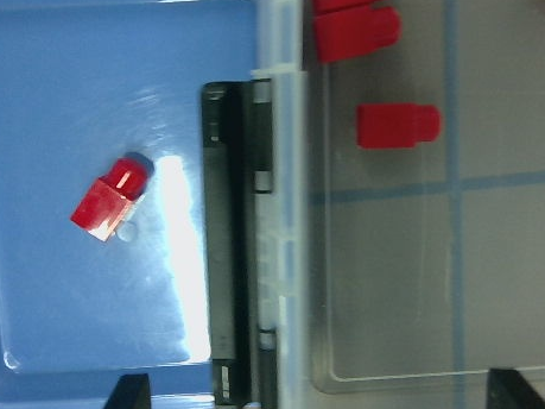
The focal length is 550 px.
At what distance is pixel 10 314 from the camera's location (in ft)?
1.53

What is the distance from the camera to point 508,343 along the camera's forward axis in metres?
0.47

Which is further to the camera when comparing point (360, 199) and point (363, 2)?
point (360, 199)

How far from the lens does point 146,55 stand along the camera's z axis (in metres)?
0.41

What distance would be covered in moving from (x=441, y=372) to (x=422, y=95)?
23.4 centimetres

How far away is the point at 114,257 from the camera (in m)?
0.45

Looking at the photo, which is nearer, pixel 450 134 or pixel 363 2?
pixel 363 2

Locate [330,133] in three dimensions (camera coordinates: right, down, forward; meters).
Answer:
(0.045, -0.055, 0.427)

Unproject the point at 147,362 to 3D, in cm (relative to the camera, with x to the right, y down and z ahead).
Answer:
(-10.2, 12.9, 45.8)

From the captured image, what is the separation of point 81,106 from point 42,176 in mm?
67

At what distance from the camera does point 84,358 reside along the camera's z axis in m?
0.47

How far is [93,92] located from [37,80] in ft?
0.15

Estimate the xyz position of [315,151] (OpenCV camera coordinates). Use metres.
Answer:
(0.034, -0.042, 0.429)

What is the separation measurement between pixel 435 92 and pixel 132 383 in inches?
14.09

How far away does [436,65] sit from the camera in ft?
1.40

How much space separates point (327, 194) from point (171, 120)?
5.31 inches

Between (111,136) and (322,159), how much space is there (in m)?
0.17

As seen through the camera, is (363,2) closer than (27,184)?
Yes

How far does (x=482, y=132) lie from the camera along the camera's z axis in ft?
1.44

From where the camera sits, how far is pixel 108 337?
0.46 metres

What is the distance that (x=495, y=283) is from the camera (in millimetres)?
461
